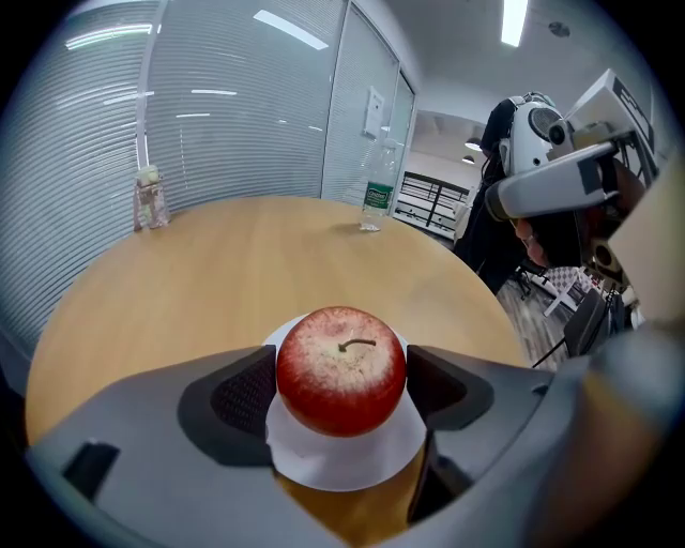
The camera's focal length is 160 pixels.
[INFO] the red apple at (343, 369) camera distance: 6.2 centimeters
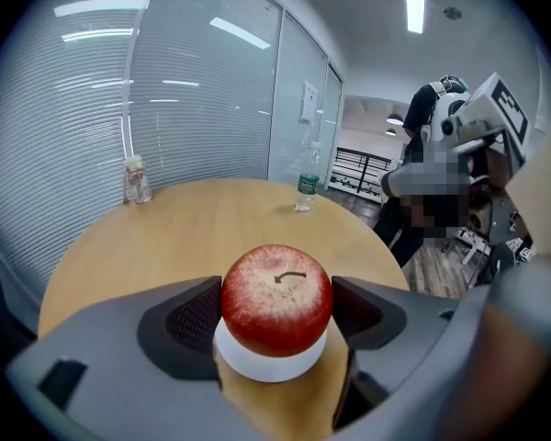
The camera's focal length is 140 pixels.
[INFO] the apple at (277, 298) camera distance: 6.3 centimeters
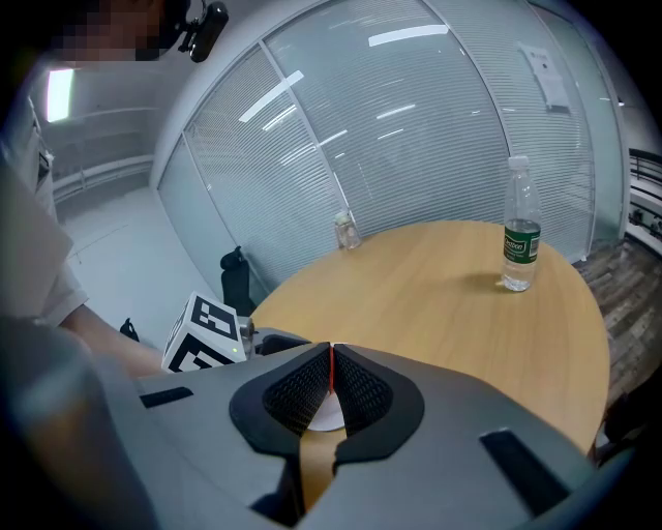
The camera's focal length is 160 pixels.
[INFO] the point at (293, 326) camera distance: 40.2 centimeters
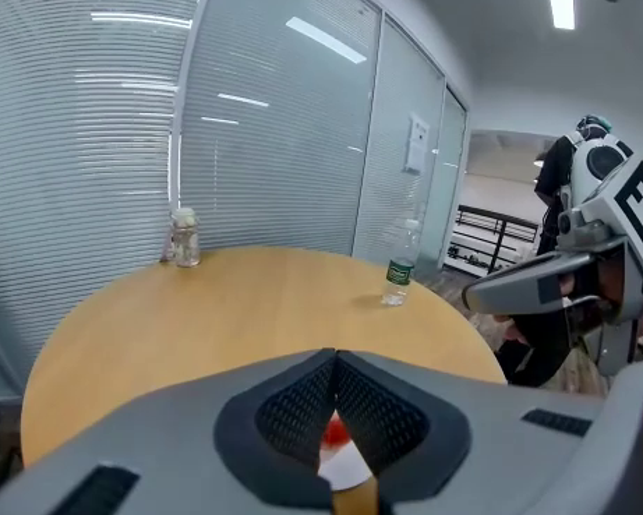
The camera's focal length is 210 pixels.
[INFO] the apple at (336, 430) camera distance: 18.0 centimeters
